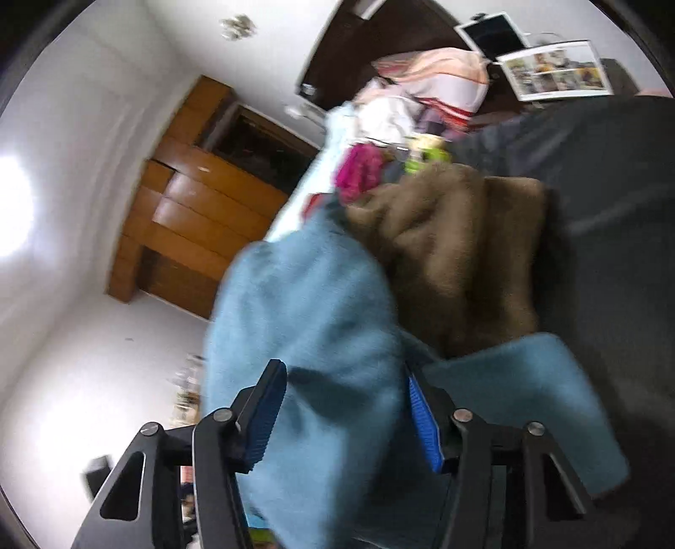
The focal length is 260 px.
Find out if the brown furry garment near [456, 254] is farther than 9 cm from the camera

Yes

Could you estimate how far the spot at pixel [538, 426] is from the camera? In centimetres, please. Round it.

Roughly 6 cm

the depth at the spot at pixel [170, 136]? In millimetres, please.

Roughly 2009 mm

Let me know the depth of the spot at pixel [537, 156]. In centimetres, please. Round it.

Roughly 18 cm

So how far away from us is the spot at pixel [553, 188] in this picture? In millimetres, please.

Roughly 161 mm

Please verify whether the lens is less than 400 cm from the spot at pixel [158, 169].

Yes

